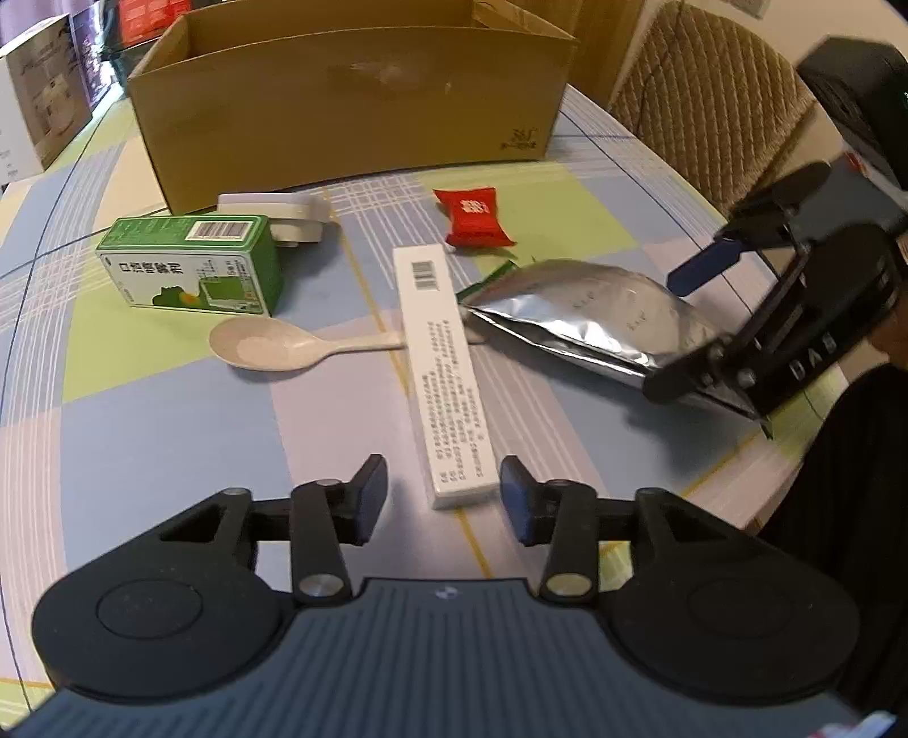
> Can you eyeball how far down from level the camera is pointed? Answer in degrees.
roughly 58 degrees
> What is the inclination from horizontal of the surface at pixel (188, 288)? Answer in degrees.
roughly 90 degrees
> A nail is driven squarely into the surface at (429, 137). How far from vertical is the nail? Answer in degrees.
roughly 88 degrees
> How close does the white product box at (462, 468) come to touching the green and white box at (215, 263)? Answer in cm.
roughly 6.8 cm
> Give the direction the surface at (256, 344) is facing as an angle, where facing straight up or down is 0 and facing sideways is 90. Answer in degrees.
roughly 19 degrees
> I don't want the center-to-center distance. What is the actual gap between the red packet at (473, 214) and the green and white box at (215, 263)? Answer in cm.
roughly 10.9 cm
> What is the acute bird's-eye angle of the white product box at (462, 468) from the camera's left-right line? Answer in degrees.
roughly 78 degrees
